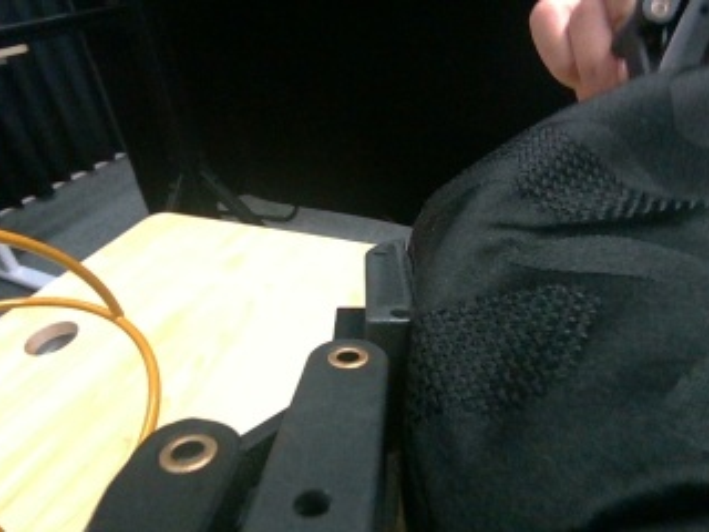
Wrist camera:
From where this photo was taken, how far away is the cap seen at (614,333) in cm? Answer: I'd say 6.4 centimetres.
Is the point at (169,209) or the point at (273,109) the nearer one? Answer: The nearer one is the point at (273,109).
The point at (295,258) and the point at (14,198): which of them is farther from the lens? Answer: My answer is the point at (14,198).
